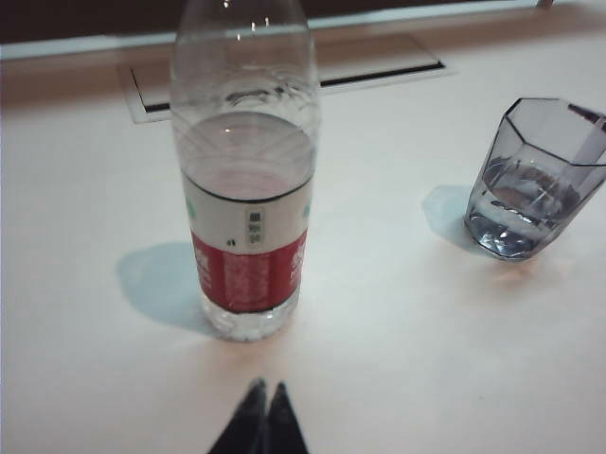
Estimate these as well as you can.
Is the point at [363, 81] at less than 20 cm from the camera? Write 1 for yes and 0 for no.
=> 0
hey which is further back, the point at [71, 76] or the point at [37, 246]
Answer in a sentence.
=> Of the point at [71, 76] and the point at [37, 246], the one sitting further away is the point at [71, 76].
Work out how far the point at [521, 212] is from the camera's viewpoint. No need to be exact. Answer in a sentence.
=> In this image, the depth of the point at [521, 212] is roughly 31 cm.
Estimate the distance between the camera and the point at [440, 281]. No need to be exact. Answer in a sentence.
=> From the look of it, the point at [440, 281] is 32 cm from the camera.
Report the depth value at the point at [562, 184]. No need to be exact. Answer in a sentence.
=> The depth of the point at [562, 184] is 28 cm.
